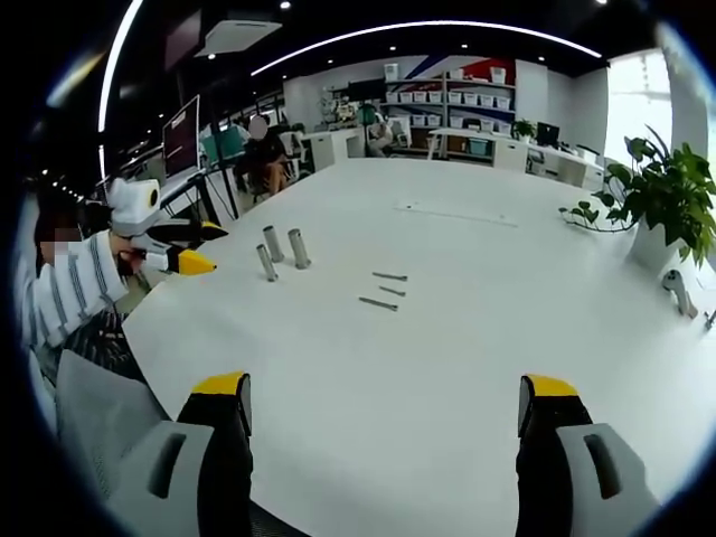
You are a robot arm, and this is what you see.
What is the depth value of point <517, 157> (feet)? No need to be exact. Reply in plain English.
The camera's distance to point <517, 157> comes out to 7 feet.
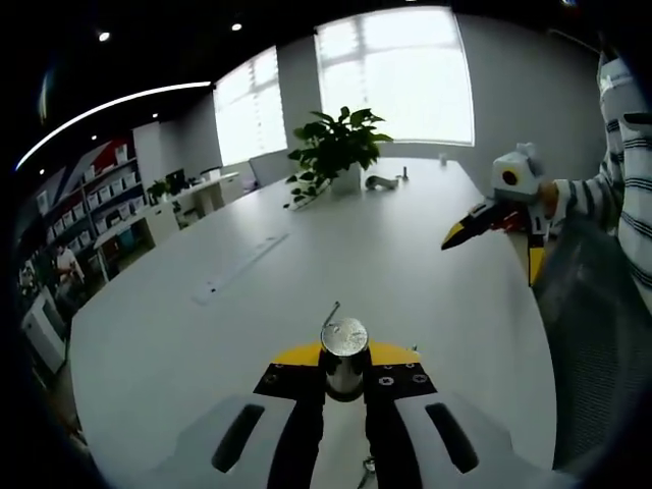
What is the depth value of point <415, 281> (feet)? No need to be exact. Reply in plain English.
The camera's distance to point <415, 281> comes out to 1 foot.
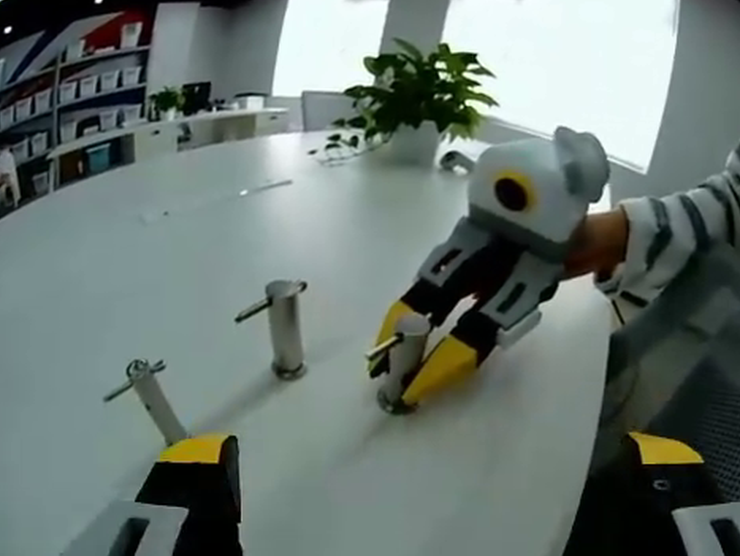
What is the depth value of point <195, 184> (feet)? No need to be exact. Reply in plain English.
The camera's distance to point <195, 184> comes out to 2 feet.
